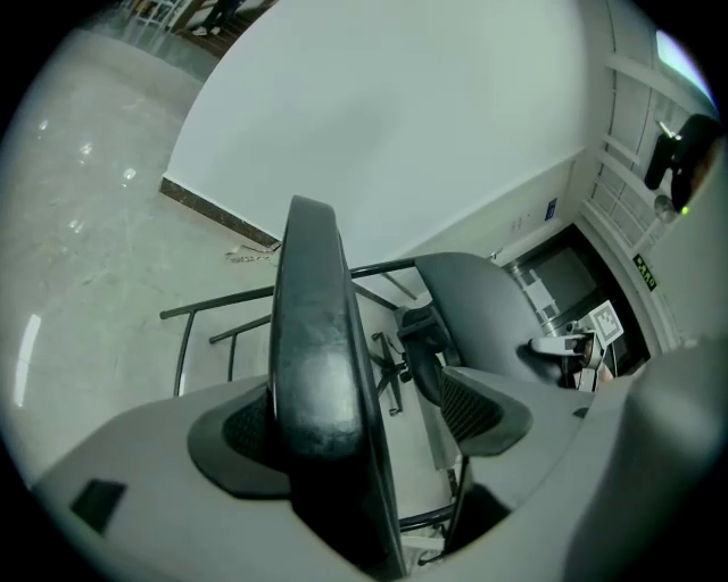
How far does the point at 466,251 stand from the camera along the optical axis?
144.6 centimetres

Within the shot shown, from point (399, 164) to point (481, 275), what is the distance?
0.702 m

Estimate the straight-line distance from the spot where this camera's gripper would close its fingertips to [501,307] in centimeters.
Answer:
27.7

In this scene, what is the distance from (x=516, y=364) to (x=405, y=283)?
4.904ft

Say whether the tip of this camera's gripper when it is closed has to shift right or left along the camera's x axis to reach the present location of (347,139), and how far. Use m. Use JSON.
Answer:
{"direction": "left", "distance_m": 0.084}

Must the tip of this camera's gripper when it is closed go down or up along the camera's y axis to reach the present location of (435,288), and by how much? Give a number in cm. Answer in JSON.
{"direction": "up", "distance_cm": 5.2}

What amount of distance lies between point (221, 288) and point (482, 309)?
91.0 cm

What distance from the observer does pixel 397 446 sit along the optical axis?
976mm

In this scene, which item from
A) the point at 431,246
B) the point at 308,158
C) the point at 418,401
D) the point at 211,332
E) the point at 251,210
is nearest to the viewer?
the point at 211,332

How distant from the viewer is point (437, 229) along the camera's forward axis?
1.101 m

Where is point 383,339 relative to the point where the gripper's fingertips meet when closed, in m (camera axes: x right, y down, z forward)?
(0.138, 0.367, 1.248)

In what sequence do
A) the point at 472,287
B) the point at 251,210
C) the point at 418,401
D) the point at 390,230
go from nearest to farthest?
the point at 472,287, the point at 251,210, the point at 390,230, the point at 418,401

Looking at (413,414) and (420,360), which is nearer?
(420,360)

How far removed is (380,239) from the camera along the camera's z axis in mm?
1094

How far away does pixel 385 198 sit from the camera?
856mm

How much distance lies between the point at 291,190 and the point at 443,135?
0.756 metres

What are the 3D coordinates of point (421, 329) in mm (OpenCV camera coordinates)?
(302, 226, 898)

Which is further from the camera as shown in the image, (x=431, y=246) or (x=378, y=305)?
(x=378, y=305)

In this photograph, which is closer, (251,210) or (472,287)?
(472,287)

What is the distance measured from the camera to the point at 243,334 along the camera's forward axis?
632 millimetres

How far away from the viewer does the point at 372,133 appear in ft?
1.886

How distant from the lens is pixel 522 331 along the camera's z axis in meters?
0.233

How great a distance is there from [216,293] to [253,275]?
0.722ft

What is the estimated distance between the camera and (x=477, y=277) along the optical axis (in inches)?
11.69

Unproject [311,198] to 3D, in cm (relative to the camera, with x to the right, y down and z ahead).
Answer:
(-26.9, -44.1, 77.2)

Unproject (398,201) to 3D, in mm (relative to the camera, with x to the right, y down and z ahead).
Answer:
(182, -477, 887)

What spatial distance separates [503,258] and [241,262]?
2366mm
